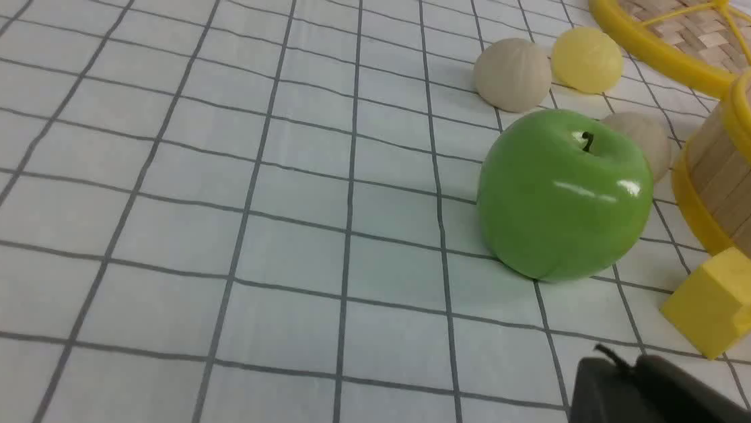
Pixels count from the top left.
- check: width of the green apple < 50 millimetres?
- no
